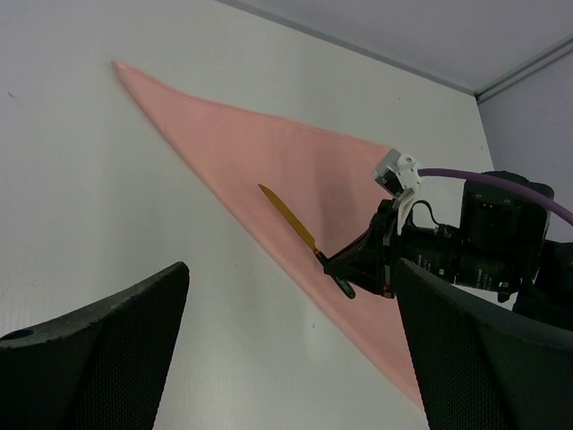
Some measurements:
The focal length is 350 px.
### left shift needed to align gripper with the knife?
No.

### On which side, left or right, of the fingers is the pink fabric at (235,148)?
Left.

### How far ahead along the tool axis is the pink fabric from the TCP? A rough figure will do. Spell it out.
Twelve inches.

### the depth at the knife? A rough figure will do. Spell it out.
Nineteen inches.

